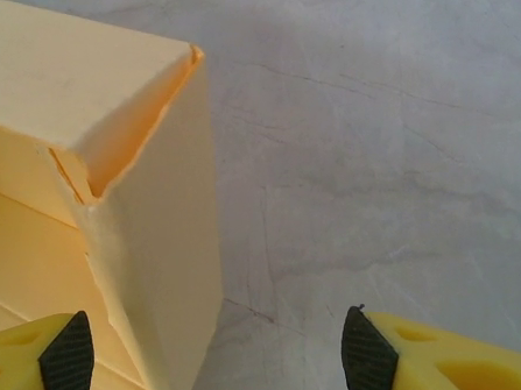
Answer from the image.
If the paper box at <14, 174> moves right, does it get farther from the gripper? No
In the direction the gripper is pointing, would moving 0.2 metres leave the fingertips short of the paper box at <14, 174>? No
